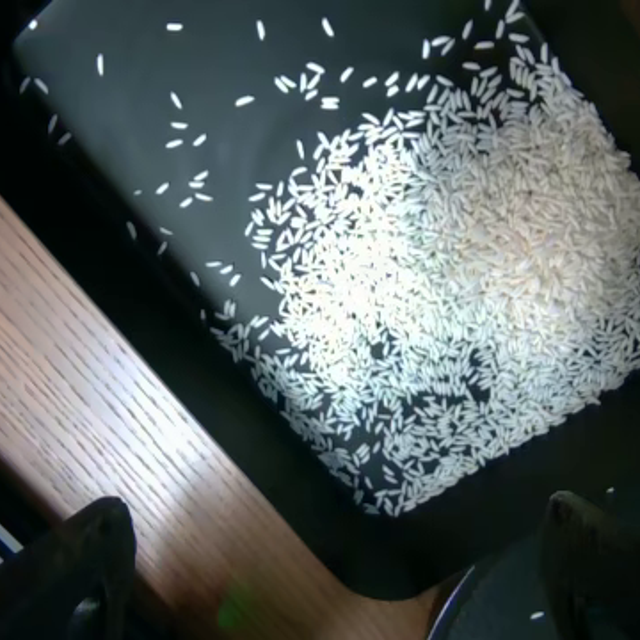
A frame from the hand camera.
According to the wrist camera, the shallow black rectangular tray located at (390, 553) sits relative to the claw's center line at 12.6 cm down.
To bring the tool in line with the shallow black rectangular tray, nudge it right.
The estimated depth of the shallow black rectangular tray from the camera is 24.7 cm.
